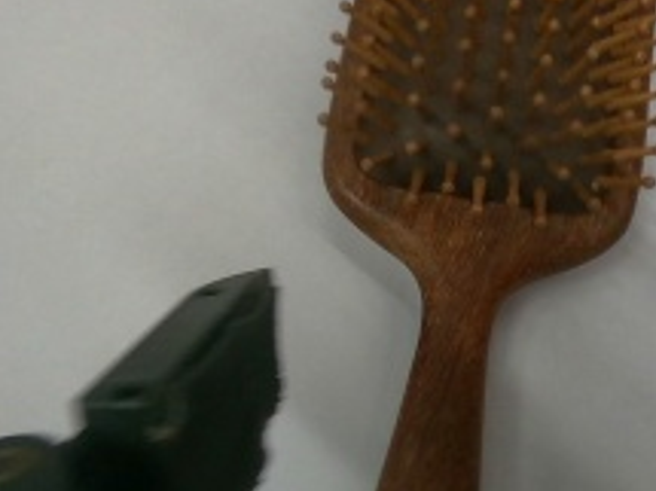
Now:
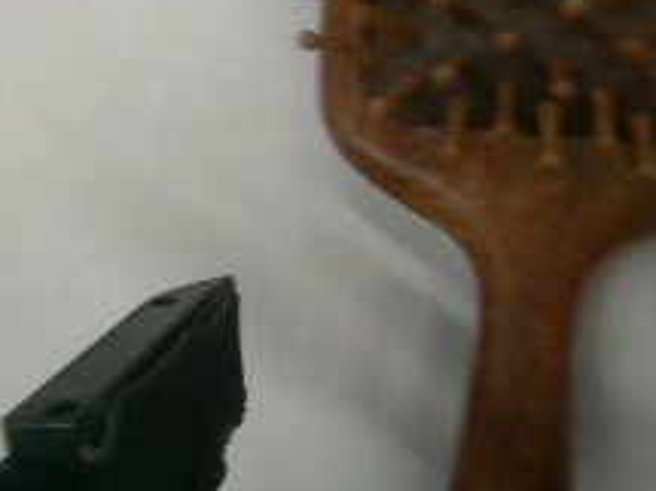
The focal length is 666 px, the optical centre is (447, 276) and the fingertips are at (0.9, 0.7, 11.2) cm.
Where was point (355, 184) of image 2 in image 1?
[339, 225]
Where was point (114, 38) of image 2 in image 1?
[172, 110]
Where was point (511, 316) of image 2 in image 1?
[445, 320]
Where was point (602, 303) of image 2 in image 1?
[511, 327]
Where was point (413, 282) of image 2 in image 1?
[372, 307]
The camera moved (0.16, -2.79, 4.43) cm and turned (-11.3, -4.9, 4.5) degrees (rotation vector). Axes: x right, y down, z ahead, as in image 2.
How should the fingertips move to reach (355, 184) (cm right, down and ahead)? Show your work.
Same point in image 1: (339, 225)
Lens distortion: small
Corrected for the turn = (339, 225) rotated by (11.3, 4.9, -4.5) degrees = (385, 97)
Disparity in y = 97 − 184 = -87 px
Pixels from centre = 97 − 276 = -179 px
Depth = (focal length × move down − pixels from centre × move ahead) ÷ disparity = (666 × (-2.79) − (-179) × 4.43) ÷ (-87) = (-1858.14 − (-792.97)) ÷ (-87) = -1065.17 ÷ (-87) = 12.2 cm
Right of the camera = (x − centre x) × depth ÷ focal length = (355 − 447) × 12.2 ÷ 666 = -1.7 cm
Down from the camera = (y − centre y) × depth ÷ focal length = (184 − 276) × 12.2 ÷ 666 = -1.7 cm
From the fingertips = (right, down, depth) − fingertips = (-1.7, -1.7, 12.2) − (0.9, 0.7, 11.2) = (-2.6, -2.4, 1.0) cm
Between the fingers? no
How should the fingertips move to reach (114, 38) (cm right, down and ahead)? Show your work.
Same point in image 1: (172, 110)
Lens distortion: small
Corrected for the turn = (172, 110) rotated by (11.3, 4.9, -4.5) degrees = (203, -9)
Disparity in x = 203 − 114 = 89 px
Pixels from centre = 203 − 447 = -244 px
Depth = (focal length × move right − pixels from centre × move ahead) ÷ disparity = (666 × 0.16 − (-244) × 4.43) ÷ 89 = (106.56 − (-1080.92)) ÷ 89 = 1187.48 ÷ 89 = 13.3 cm
Right of the camera = (x − centre x) × depth ÷ focal length = (114 − 447) × 13.3 ÷ 666 = -6.7 cm
Down from the camera = (y − centre y) × depth ÷ focal length = (38 − 276) × 13.3 ÷ 666 = -4.8 cm
From the fingertips = (right, down, depth) − fingertips = (-6.7, -4.8, 13.3) − (0.9, 0.7, 11.2) = (-7.6, -5.5, 2.1) cm
Between the fingers? no
